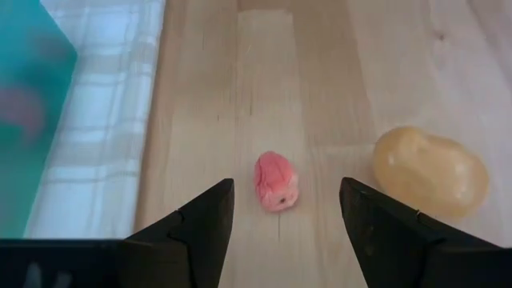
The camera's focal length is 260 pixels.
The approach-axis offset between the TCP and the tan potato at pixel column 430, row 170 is 20 millimetres.
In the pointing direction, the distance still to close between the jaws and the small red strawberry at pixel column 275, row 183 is 32 millimetres.
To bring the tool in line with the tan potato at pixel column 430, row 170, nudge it right.
